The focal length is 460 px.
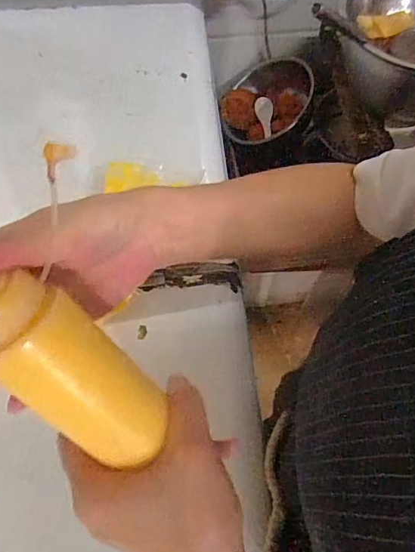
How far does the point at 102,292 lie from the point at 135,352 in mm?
256

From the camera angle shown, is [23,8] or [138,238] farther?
[23,8]

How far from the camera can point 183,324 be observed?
1.758 feet

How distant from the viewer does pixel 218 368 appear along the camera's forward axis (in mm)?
534

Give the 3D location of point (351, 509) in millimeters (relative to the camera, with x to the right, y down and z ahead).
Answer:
(94, 151, 300)

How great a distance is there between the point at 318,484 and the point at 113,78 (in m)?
0.63

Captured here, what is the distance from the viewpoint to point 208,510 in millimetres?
241

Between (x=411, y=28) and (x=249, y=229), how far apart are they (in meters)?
0.61

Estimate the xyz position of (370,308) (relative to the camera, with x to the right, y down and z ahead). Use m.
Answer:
(0.115, 0.023, 0.315)

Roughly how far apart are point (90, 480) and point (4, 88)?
67.7 centimetres

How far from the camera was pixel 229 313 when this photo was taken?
1.771 ft

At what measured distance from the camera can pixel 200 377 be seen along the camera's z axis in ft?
1.74

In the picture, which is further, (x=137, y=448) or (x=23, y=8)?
(x=23, y=8)

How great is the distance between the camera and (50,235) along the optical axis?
23.2 centimetres

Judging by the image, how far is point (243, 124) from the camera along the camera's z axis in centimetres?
102.3

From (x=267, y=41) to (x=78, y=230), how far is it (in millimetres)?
911

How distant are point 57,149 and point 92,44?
0.65 metres

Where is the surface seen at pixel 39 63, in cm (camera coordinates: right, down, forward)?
(-27.2, -34.8, 74.6)

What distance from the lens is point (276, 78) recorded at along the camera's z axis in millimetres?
1002

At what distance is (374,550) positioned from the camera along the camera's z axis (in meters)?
0.27

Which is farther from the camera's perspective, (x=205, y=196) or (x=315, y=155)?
(x=315, y=155)

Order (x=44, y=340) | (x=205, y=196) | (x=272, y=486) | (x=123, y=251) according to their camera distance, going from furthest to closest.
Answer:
1. (x=272, y=486)
2. (x=205, y=196)
3. (x=123, y=251)
4. (x=44, y=340)

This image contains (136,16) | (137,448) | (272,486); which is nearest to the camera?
(137,448)
